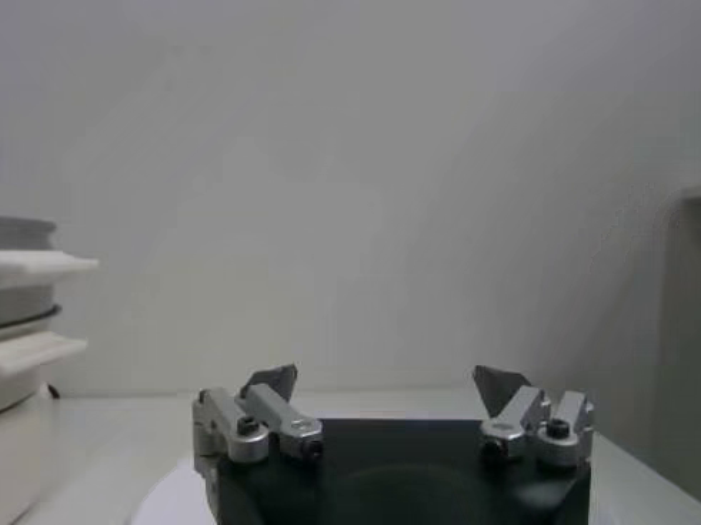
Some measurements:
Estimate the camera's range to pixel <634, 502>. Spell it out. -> Three hundred sixty-three millimetres.
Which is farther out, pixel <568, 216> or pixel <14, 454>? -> Pixel <568, 216>.
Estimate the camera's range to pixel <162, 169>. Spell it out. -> Six hundred thirty-one millimetres.
